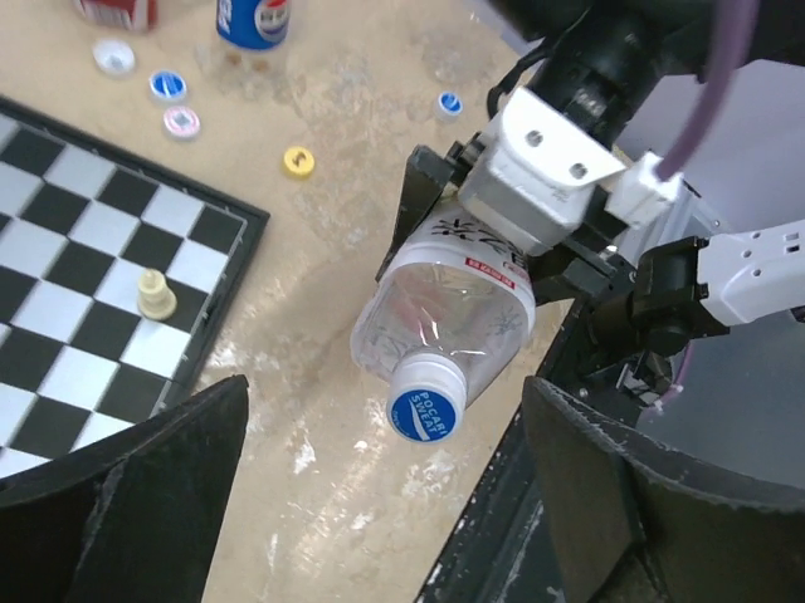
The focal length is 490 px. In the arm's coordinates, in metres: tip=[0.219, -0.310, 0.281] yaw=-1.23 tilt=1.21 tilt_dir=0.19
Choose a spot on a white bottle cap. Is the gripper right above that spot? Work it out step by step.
White bottle cap: at (425, 405)
Where the gripper would land: (272, 441)
Error right in the image ~ 0.027 m
Error up in the image ~ -0.001 m
Image right, in the arm's axes = (cos(yaw), sin(yaw)) = (cos(-1.23), sin(-1.23)) = (0.334, -0.942)
Image up, in the arm's axes = (-sin(yaw), cos(yaw)) = (0.942, 0.334)
Move = error right * image right + error up * image up = 0.027 * (0.334, -0.942) + (-0.001) * (0.942, 0.334) = (0.008, -0.026) m
New position = tip + move = (0.219, -0.310) + (0.008, -0.026) = (0.227, -0.336) m
Length of the move = sqrt(0.008**2 + (-0.026)**2) = 0.027 m
Lined up (within 0.02 m)? 0.027 >= 0.02, so no
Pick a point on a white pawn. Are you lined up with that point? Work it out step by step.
White pawn: at (155, 300)
Where the gripper would land: (272, 441)
Error right in the image ~ -0.093 m
Error up in the image ~ 0.086 m
Image right, in the arm's axes = (cos(yaw), sin(yaw)) = (cos(-1.23), sin(-1.23)) = (0.334, -0.942)
Image up, in the arm's axes = (-sin(yaw), cos(yaw)) = (0.942, 0.334)
Move = error right * image right + error up * image up = -0.093 * (0.334, -0.942) + 0.086 * (0.942, 0.334) = (0.050, 0.116) m
New position = tip + move = (0.219, -0.310) + (0.050, 0.116) = (0.269, -0.194) m
Length of the move = sqrt(0.050**2 + 0.116**2) = 0.126 m
Lined up (within 0.02 m)? 0.126 >= 0.02, so no
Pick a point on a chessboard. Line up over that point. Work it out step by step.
Chessboard: at (93, 214)
Where the gripper would land: (272, 441)
Error right in the image ~ -0.150 m
Error up in the image ~ 0.160 m
Image right, in the arm's axes = (cos(yaw), sin(yaw)) = (cos(-1.23), sin(-1.23)) = (0.334, -0.942)
Image up, in the arm's axes = (-sin(yaw), cos(yaw)) = (0.942, 0.334)
Move = error right * image right + error up * image up = -0.150 * (0.334, -0.942) + 0.160 * (0.942, 0.334) = (0.101, 0.195) m
New position = tip + move = (0.219, -0.310) + (0.101, 0.195) = (0.320, -0.115) m
Length of the move = sqrt(0.101**2 + 0.195**2) = 0.220 m
Lined up already (within 0.02 m)? 0.220 >= 0.02, so no
